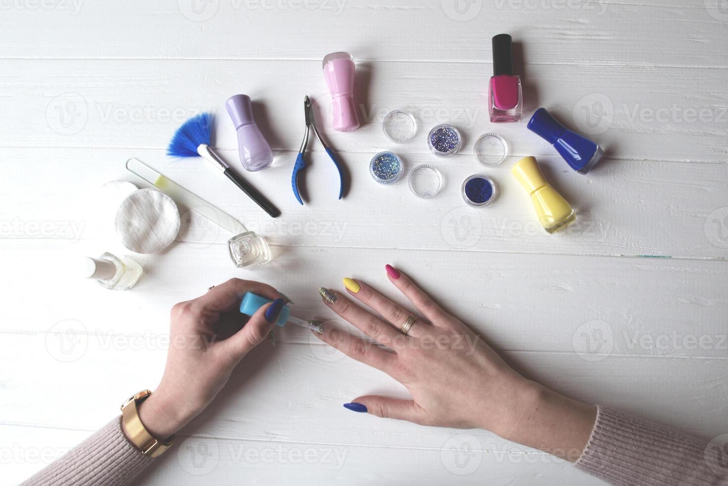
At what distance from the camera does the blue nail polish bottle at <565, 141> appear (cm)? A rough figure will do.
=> Approximately 59 cm.
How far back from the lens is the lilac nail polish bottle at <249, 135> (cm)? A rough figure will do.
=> It's about 60 cm away.
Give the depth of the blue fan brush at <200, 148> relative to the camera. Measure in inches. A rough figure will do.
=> Maybe 24 in.
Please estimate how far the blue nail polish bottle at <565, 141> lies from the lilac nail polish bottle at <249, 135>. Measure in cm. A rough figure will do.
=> I get 31 cm.
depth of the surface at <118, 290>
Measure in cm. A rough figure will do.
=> Maybe 62 cm.
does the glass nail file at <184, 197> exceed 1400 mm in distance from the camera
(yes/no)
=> No.
